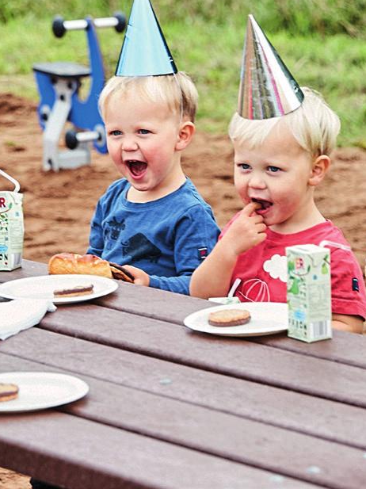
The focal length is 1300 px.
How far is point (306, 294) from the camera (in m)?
2.615
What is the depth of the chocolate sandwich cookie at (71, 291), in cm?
300.2
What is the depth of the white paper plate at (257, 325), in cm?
274.6
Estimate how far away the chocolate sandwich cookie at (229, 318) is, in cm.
270.9
